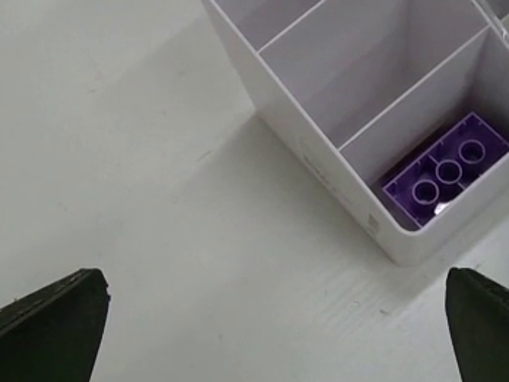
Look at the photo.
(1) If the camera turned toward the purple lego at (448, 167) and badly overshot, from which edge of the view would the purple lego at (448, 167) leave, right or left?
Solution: left
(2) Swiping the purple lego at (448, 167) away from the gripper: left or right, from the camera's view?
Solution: right
